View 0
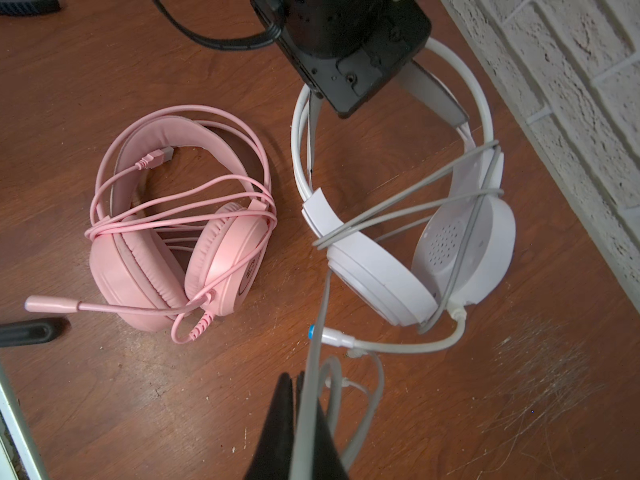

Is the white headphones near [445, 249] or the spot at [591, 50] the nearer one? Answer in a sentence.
Of the white headphones near [445, 249] and the spot at [591, 50], the one in front from the camera's view is the white headphones near [445, 249].

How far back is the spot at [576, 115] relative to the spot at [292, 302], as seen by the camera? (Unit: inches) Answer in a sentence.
The range offset of the spot at [576, 115] beyond the spot at [292, 302] is 3.6 in.

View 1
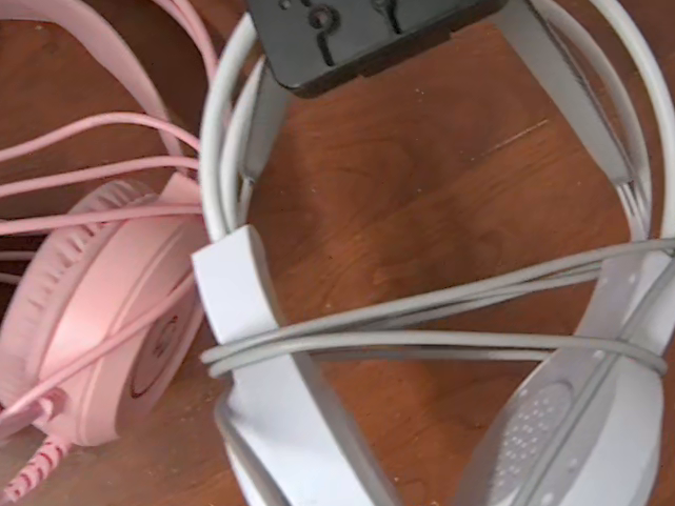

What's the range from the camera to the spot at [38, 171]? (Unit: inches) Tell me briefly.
The spot at [38, 171] is at a depth of 14.8 in.

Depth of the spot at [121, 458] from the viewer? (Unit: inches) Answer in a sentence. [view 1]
In camera coordinates, the spot at [121, 458] has a depth of 14.4 in.

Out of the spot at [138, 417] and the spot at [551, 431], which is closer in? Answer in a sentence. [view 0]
The nearer to the camera, of the spot at [138, 417] and the spot at [551, 431], is the spot at [138, 417].

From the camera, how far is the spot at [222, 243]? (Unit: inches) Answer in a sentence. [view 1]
The estimated depth of the spot at [222, 243] from the camera is 9.5 in.

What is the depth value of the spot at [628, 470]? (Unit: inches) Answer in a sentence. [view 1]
Along the camera's viewing axis, the spot at [628, 470] is 8.8 in out.

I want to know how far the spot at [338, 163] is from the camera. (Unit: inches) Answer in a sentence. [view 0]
The range from the camera to the spot at [338, 163] is 14.1 in.

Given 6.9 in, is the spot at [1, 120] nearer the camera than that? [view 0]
No.

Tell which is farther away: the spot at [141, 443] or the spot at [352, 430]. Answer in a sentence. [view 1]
In terms of distance to the camera, between the spot at [141, 443] and the spot at [352, 430] the larger belongs to the spot at [141, 443].

